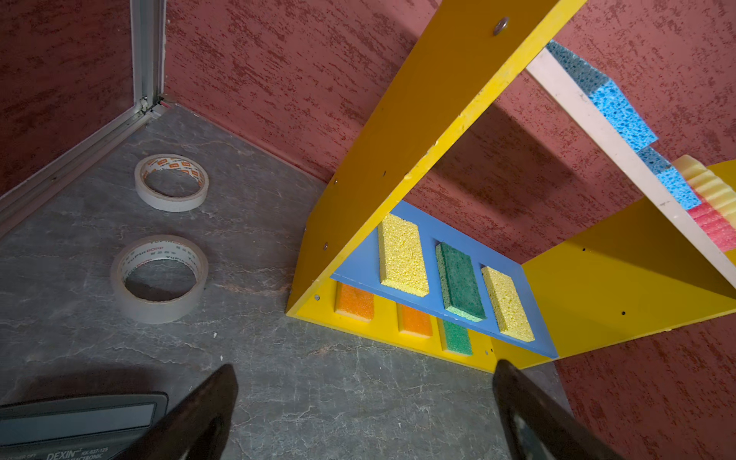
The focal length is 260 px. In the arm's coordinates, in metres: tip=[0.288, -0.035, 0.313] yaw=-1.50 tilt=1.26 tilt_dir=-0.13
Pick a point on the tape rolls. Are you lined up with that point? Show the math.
Tape rolls: pixel (159, 279)
Spot straight below the gripper: (215, 449)
Error right in the image ≈ -0.126 m
Error up in the image ≈ 0.160 m
Image right, in the arm's axes = (cos(yaw), sin(yaw)) = (cos(-1.50), sin(-1.50)) = (0.071, -0.997)
Image up, in the arm's axes = (-sin(yaw), cos(yaw)) = (0.997, 0.071)
Move = error right · image right + error up · image up = -0.126 · (0.071, -0.997) + 0.160 · (0.997, 0.071) = (0.151, 0.137) m
New position = tip + move = (0.288, -0.035) + (0.151, 0.137) = (0.439, 0.102) m
Distance to move = √(0.151² + 0.137²) = 0.204 m
Lined up (within 0.02 m)? 0.204 ≥ 0.02, so no
